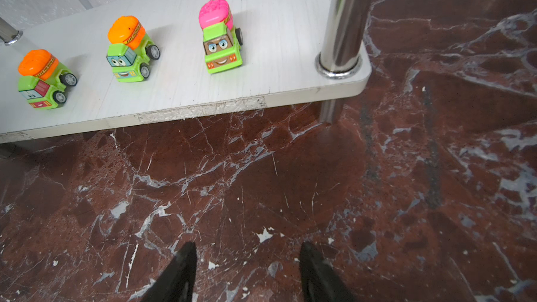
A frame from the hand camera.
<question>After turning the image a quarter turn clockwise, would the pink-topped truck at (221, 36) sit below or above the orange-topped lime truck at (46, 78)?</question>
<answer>Below.</answer>
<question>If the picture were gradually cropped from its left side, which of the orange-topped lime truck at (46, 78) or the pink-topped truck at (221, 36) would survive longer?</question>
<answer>The pink-topped truck.</answer>
